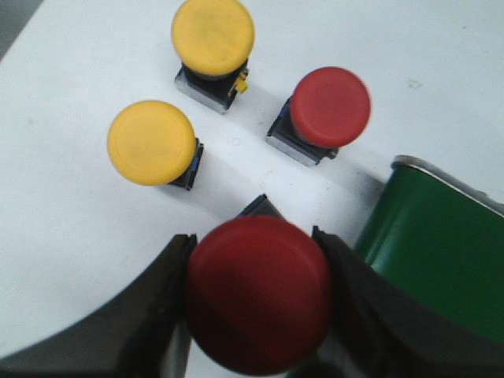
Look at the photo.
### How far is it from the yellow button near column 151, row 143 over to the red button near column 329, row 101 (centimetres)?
8.3

